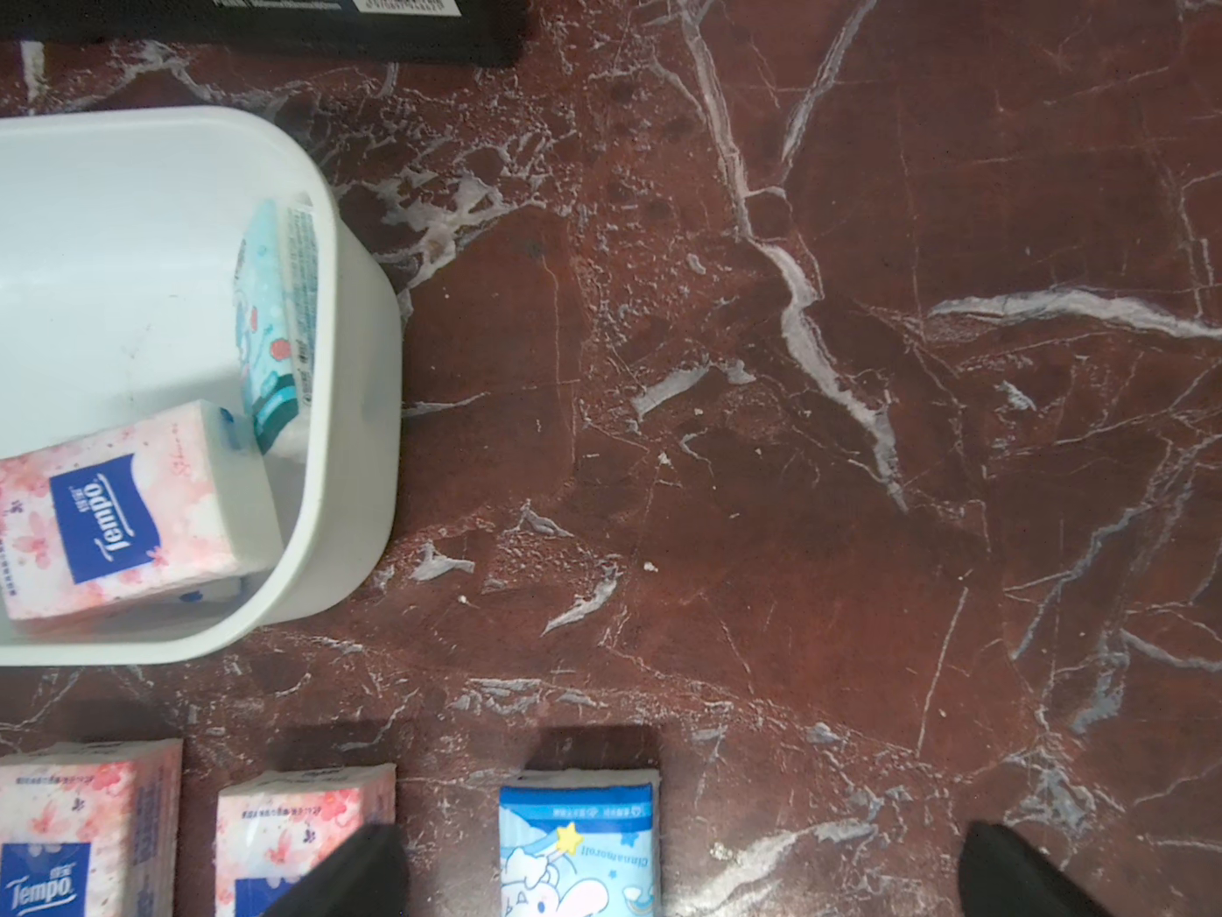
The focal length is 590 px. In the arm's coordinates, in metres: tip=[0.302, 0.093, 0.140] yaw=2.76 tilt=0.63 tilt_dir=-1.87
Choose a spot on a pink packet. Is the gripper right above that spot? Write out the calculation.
Pink packet: at (116, 519)
Going straight down, the gripper lands at: (703, 722)
Offset right in the image: about -0.181 m
Offset up in the image: about 0.063 m
Image right, in the arm's axes = (cos(yaw), sin(yaw)) = (cos(2.76), sin(2.76)) = (-0.928, 0.372)
Image up, in the arm's axes = (-sin(yaw), cos(yaw)) = (-0.372, -0.928)
Move = offset right * image right + offset up * image up = -0.181 * (-0.928, 0.372) + 0.063 * (-0.372, -0.928) = (0.145, -0.126) m
Target = tip + move = (0.302, 0.093) + (0.145, -0.126) = (0.447, -0.033) m
Length of the move = sqrt(0.145^2 + (-0.126)^2) = 0.192 m
Lined up (within 0.02 m)? 0.192 >= 0.02, so no
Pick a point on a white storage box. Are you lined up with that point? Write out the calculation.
White storage box: at (344, 364)
Going straight down, the gripper lands at: (703, 722)
Offset right in the image: about -0.111 m
Offset up in the image: about 0.108 m
Image right, in the arm's axes = (cos(yaw), sin(yaw)) = (cos(2.76), sin(2.76)) = (-0.928, 0.372)
Image up, in the arm's axes = (-sin(yaw), cos(yaw)) = (-0.372, -0.928)
Move = offset right * image right + offset up * image up = -0.111 * (-0.928, 0.372) + 0.108 * (-0.372, -0.928) = (0.063, -0.142) m
Target = tip + move = (0.302, 0.093) + (0.063, -0.142) = (0.365, -0.049) m
Length of the move = sqrt(0.063^2 + (-0.142)^2) = 0.155 m
Lined up (within 0.02 m)? 0.155 >= 0.02, so no
